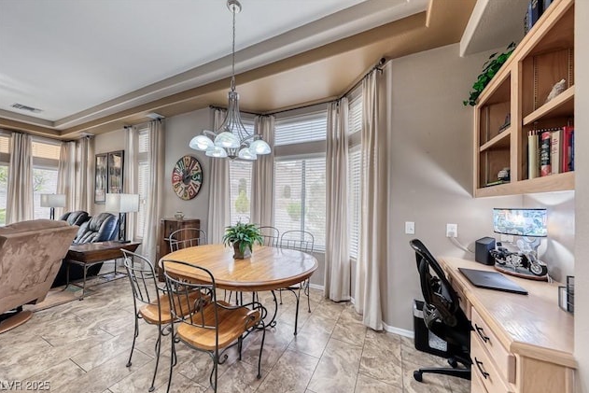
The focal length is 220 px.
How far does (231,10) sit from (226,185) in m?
2.27

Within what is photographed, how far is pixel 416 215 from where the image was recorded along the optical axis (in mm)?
2208

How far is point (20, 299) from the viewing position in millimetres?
2396

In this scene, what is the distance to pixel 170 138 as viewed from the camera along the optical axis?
4181mm

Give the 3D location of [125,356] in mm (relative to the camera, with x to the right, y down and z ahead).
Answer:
(-1471, 1392, 1929)

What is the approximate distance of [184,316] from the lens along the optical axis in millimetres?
1669

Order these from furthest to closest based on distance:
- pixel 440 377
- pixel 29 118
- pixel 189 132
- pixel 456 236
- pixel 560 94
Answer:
1. pixel 29 118
2. pixel 189 132
3. pixel 456 236
4. pixel 440 377
5. pixel 560 94

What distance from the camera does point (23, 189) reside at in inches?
204

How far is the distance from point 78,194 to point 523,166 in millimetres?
8289

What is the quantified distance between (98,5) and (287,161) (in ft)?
8.76

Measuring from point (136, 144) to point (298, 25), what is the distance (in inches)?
164

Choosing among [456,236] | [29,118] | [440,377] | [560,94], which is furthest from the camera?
[29,118]

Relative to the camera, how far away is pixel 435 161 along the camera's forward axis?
84.5 inches

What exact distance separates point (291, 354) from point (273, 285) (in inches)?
35.2

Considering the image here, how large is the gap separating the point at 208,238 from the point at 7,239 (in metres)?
2.03

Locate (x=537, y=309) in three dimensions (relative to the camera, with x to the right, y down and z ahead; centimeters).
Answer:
(123, 57, 111)

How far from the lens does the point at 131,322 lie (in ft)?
8.15

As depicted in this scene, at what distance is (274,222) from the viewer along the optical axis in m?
3.76

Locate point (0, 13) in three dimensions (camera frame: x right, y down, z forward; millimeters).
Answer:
(-2978, -1853, 2268)

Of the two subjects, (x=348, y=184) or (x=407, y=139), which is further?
(x=348, y=184)

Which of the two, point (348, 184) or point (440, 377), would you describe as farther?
point (348, 184)

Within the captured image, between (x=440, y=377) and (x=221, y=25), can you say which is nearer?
(x=440, y=377)

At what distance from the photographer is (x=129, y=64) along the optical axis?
312 cm
